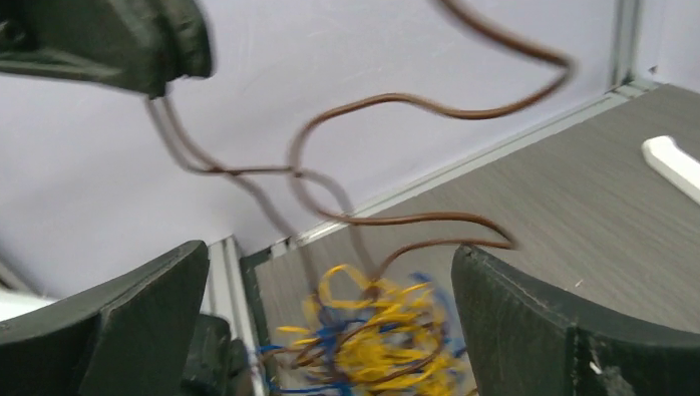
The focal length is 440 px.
Of point (541,263) and point (245,289), the one nearer the lens is point (541,263).
In this image, the depth of point (445,325) is roughly 46.7 cm.
The range from the camera to point (412,276) is 53.1 cm.
Relative to the camera, point (320,1) sits at a depth of 55.4 cm.
Point (654,194) is at a depth of 52.6 cm.
The estimated distance from point (445,325) to point (96,106) is 49.2 cm.
